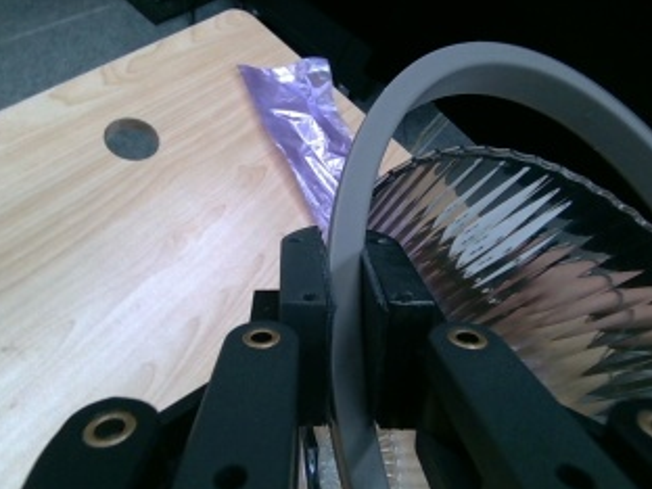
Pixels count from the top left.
[request] depth check: the spot at pixel (360,180) vs the spot at pixel (510,57), which is farther
[reply] spot at pixel (510,57)
[request] please estimate depth for the spot at pixel (132,184)
Measure in millimeters. Leave out the unit.
[reply] 390
[request] Which one is closer up, the spot at pixel (358,262) or the spot at pixel (479,373)?
[reply] spot at pixel (479,373)
[request] What's the depth of the spot at pixel (38,327) in this frame (millimeters)? Leave out the unit.
[reply] 309
[request] Estimate the camera's range to the spot at pixel (17,387). Measure in millimeters. Leave out the unit.
[reply] 288
